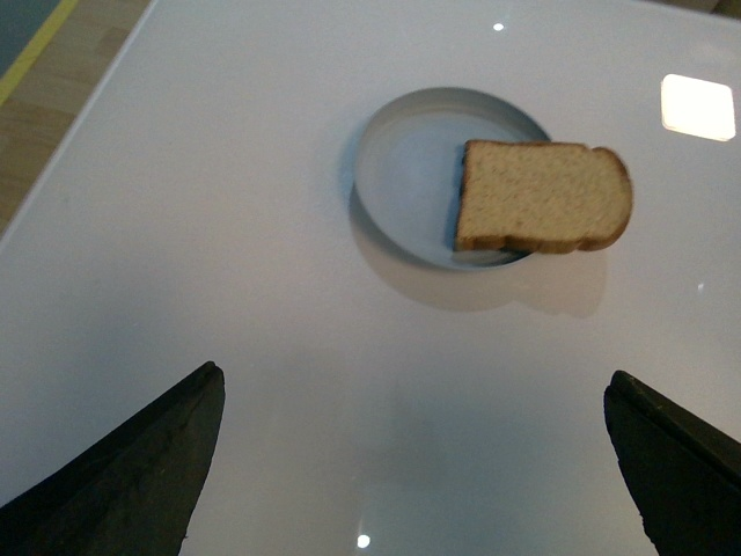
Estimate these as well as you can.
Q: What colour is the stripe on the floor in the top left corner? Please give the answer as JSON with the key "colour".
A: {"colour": "yellow"}
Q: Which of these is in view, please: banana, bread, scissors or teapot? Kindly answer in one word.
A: Bread
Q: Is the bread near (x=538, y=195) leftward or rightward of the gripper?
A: right
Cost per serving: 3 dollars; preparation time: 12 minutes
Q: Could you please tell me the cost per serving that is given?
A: 3 dollars per serving
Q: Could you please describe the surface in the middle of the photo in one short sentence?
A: It is a smooth, shiny white tabletop.
